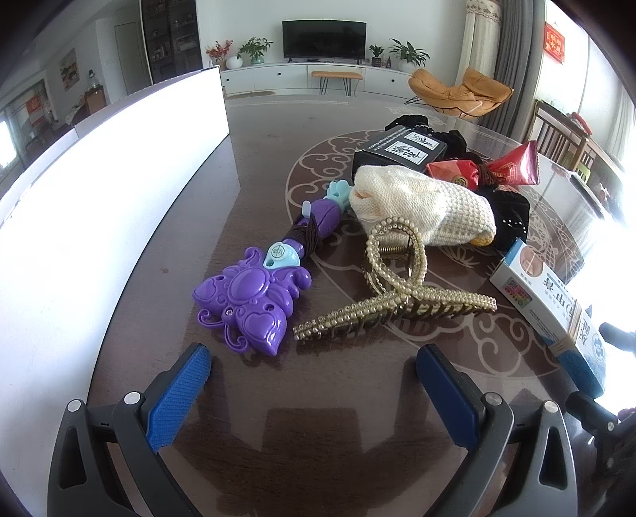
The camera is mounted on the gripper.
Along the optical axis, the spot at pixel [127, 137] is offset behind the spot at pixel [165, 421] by 5.6 cm.
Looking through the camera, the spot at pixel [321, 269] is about 14.7 cm away.
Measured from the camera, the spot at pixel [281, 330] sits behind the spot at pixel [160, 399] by 4.1 cm.
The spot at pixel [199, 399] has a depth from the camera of 10.2 cm.
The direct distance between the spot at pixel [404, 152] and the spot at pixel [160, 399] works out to 22.1 cm.
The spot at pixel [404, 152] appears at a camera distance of 17.2 cm.
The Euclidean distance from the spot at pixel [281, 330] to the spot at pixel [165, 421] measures 6.3 cm.
